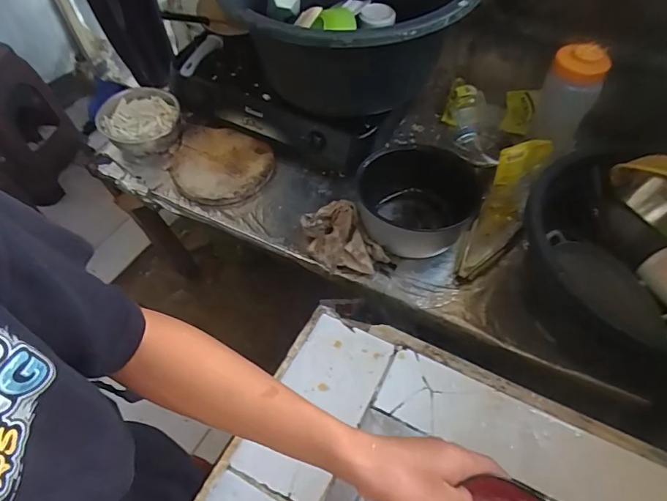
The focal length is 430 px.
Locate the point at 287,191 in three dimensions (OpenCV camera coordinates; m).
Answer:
(-0.108, -0.139, 1.018)

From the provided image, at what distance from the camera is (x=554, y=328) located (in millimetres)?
783

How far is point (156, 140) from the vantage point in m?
1.05

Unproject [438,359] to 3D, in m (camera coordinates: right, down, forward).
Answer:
(0.142, 0.147, 0.586)

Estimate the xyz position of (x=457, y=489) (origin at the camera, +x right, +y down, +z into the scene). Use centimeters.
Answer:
(9.9, 19.0, 34.5)

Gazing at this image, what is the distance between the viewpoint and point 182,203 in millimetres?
994

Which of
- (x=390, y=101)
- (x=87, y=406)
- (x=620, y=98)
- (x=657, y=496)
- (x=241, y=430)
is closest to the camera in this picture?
(x=87, y=406)

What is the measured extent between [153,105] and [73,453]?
1011 mm

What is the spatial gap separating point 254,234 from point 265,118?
29.7 centimetres

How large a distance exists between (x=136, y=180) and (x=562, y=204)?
93.0 cm

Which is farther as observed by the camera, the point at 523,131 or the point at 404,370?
the point at 523,131

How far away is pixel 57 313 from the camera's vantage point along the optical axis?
0.29 meters

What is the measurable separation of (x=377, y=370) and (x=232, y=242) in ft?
3.62

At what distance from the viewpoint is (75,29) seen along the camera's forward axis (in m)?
2.14

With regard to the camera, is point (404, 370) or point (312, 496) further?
point (404, 370)

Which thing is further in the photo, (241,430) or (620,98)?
(620,98)

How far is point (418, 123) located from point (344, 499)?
914 millimetres

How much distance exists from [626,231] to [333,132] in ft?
2.03

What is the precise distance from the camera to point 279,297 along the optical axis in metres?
1.53

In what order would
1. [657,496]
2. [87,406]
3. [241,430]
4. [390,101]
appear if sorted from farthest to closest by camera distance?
[390,101] > [657,496] > [241,430] > [87,406]

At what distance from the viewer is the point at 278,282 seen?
153.1cm

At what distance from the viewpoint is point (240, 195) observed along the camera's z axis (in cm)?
98.2

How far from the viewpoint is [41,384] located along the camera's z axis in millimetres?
261
